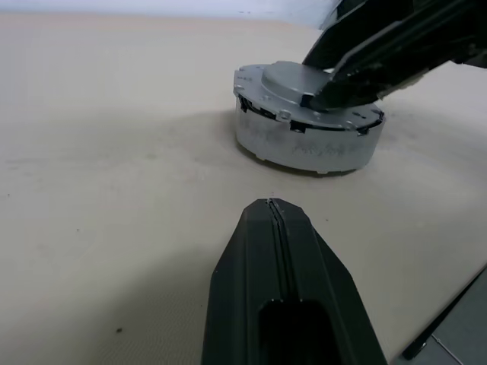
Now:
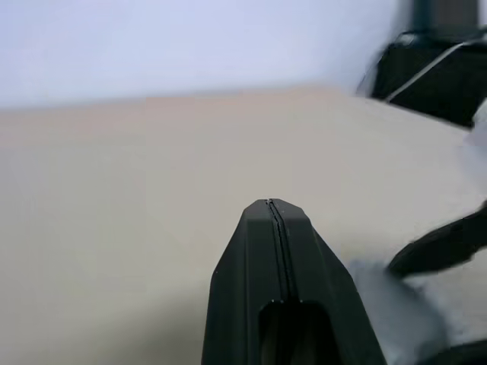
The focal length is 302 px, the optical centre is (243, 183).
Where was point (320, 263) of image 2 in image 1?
on the gripper
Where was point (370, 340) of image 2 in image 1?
on the gripper
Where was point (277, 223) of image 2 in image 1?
on the gripper
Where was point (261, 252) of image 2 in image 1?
on the gripper
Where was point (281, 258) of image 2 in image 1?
on the gripper
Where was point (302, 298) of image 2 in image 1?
on the gripper
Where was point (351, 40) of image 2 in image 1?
out of view
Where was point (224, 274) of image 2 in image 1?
on the gripper
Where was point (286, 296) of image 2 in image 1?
on the gripper
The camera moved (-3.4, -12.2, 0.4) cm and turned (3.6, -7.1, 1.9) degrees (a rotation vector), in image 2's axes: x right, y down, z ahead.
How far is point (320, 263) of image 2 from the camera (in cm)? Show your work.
In image 1: it moves with the camera, so can't triangulate
Depth by eye ≈ 6.5 cm
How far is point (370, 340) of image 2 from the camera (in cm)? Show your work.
In image 1: it moves with the camera, so can't triangulate
Depth by eye ≈ 5.5 cm
